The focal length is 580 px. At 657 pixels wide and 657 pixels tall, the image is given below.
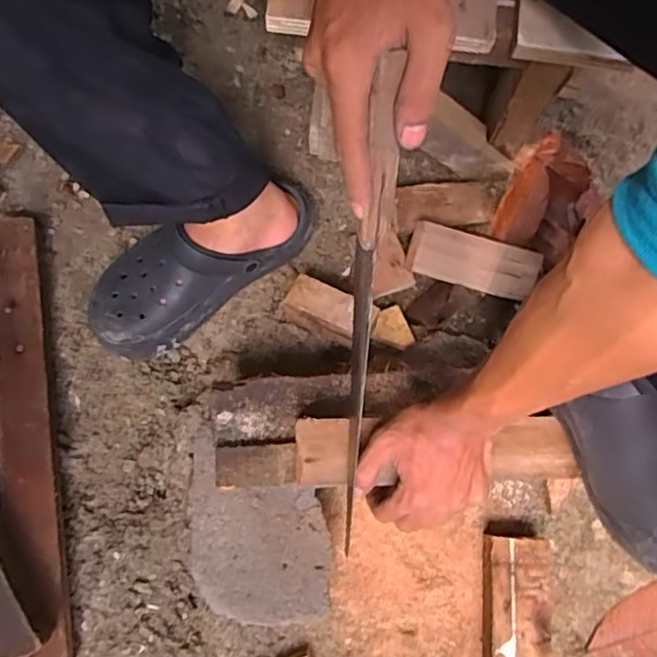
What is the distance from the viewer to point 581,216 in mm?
713

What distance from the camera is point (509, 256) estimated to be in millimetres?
675

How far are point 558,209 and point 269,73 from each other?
1.323 ft

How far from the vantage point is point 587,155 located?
0.74 m

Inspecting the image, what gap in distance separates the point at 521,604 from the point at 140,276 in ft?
1.69

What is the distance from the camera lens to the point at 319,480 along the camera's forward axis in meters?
0.50

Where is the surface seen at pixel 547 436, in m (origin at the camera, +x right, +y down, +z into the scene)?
(0.201, 0.099, 0.537)

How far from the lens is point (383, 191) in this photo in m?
0.35

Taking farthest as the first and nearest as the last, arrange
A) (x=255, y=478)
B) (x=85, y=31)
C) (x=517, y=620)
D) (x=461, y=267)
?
(x=461, y=267) → (x=517, y=620) → (x=255, y=478) → (x=85, y=31)

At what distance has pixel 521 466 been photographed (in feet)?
1.73

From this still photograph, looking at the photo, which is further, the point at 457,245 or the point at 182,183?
the point at 457,245

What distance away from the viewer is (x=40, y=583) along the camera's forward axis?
59.2cm

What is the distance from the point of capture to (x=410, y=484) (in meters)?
0.47

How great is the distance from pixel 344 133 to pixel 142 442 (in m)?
0.49

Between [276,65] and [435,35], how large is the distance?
0.51 m

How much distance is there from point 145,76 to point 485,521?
55.2cm

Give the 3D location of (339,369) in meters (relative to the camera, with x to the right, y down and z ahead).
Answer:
(0.013, 0.048, 0.686)

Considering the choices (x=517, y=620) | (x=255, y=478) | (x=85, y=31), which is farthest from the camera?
(x=517, y=620)

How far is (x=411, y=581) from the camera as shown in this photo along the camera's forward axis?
625 millimetres

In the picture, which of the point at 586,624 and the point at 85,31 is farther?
the point at 586,624

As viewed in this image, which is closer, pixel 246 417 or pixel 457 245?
pixel 246 417

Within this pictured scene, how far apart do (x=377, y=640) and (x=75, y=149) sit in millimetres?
569

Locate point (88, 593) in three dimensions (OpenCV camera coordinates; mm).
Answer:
(-258, 285, 629)
